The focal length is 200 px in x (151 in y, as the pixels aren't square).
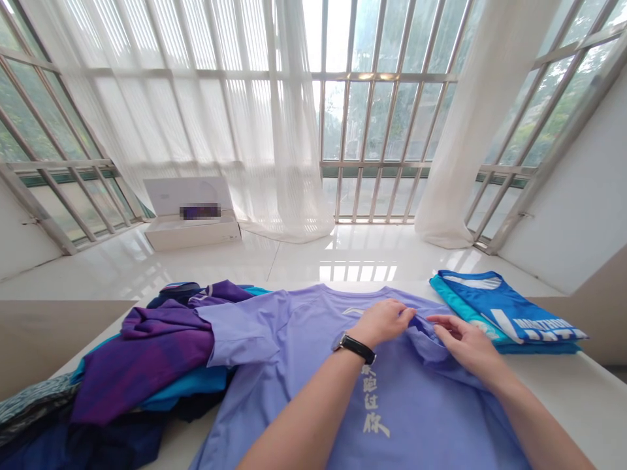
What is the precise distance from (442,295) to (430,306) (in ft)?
0.16

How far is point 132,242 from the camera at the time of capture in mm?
1204

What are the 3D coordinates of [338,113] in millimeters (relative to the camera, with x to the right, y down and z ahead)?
(110, -704, 879)

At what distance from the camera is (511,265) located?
76.9 centimetres

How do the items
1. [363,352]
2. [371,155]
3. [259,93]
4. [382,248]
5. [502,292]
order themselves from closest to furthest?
[363,352] → [502,292] → [259,93] → [371,155] → [382,248]

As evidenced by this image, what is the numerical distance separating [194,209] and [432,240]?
3.919 feet

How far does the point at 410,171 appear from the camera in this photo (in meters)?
1.06

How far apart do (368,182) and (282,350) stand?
3.224ft

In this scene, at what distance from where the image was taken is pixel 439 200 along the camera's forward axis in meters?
0.92

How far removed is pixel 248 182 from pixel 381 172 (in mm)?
673

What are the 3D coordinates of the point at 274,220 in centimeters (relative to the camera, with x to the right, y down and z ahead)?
(-20.1, -9.6, 105.1)

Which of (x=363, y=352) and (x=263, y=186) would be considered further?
(x=263, y=186)

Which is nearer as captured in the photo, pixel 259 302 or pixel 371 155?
pixel 259 302

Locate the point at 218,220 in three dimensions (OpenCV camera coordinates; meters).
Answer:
(-0.483, -0.097, 1.050)

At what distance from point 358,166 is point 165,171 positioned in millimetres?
954

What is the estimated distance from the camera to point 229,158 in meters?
0.95

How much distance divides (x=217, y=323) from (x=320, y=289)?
0.824 ft

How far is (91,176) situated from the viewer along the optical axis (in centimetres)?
91.3

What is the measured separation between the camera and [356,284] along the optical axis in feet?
5.05

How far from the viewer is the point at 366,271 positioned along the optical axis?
1457 mm

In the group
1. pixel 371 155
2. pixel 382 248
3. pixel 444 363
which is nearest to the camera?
pixel 444 363

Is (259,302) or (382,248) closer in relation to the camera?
(259,302)

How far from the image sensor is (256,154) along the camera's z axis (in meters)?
0.92
